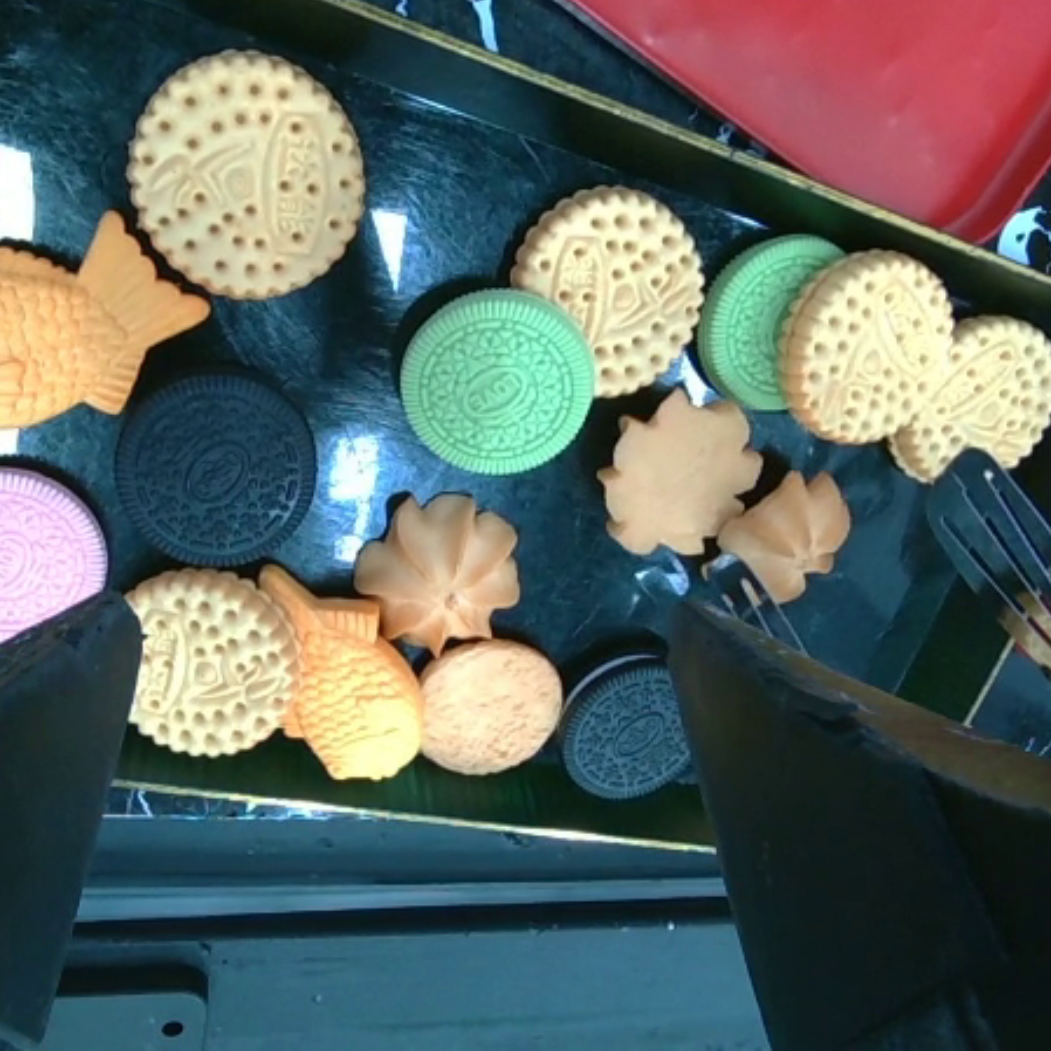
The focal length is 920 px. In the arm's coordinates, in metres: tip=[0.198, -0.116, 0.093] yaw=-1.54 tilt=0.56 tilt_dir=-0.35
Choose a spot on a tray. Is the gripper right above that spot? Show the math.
Tray: pixel (19, 43)
Spot straight below the gripper: (335, 463)
Offset right in the image ≈ -0.062 m
Offset up in the image ≈ 0.092 m
Image right, in the arm's axes = (cos(yaw), sin(yaw)) = (cos(-1.54), sin(-1.54)) = (0.031, -1.000)
Image up, in the arm's axes = (-sin(yaw), cos(yaw)) = (1.000, 0.031)
Move = offset right * image right + offset up * image up = -0.062 * (0.031, -1.000) + 0.092 * (1.000, 0.031) = (0.090, 0.065) m
Goal = tip + move = (0.198, -0.116) + (0.090, 0.065) = (0.288, -0.051) m
Length of the move = sqrt(0.090^2 + 0.065^2) = 0.111 m
Lined up (within 0.02 m)? 0.111 >= 0.02, so no
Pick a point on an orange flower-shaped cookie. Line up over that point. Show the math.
Orange flower-shaped cookie: pixel (787, 537)
Spot straight below the gripper: (335, 463)
Offset right in the image ≈ 0.117 m
Offset up in the image ≈ -0.022 m
Image right, in the arm's axes = (cos(yaw), sin(yaw)) = (cos(-1.54), sin(-1.54)) = (0.031, -1.000)
Image up, in the arm's axes = (-sin(yaw), cos(yaw)) = (1.000, 0.031)
Move = offset right * image right + offset up * image up = 0.117 * (0.031, -1.000) + (-0.022) * (1.000, 0.031) = (-0.018, -0.118) m
Goal = tip + move = (0.198, -0.116) + (-0.018, -0.118) = (0.180, -0.234) m
Length of the move = sqrt((-0.018)^2 + (-0.118)^2) = 0.119 m
Lined up before the move (within 0.02 m)? 0.119 >= 0.02, so no
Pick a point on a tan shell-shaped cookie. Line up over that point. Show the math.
Tan shell-shaped cookie: pixel (679, 476)
Spot straight below the gripper: (335, 463)
Offset right in the image ≈ 0.083 m
Offset up in the image ≈ -0.003 m
Image right, in the arm's axes = (cos(yaw), sin(yaw)) = (cos(-1.54), sin(-1.54)) = (0.031, -1.000)
Image up, in the arm's axes = (-sin(yaw), cos(yaw)) = (1.000, 0.031)
Move = offset right * image right + offset up * image up = 0.083 * (0.031, -1.000) + (-0.003) * (1.000, 0.031) = (0.000, -0.083) m
Goal = tip + move = (0.198, -0.116) + (0.000, -0.083) = (0.198, -0.199) m
Length of the move = sqrt(0.000^2 + (-0.083)^2) = 0.083 m
Lined up before the move (within 0.02 m)? 0.083 >= 0.02, so no
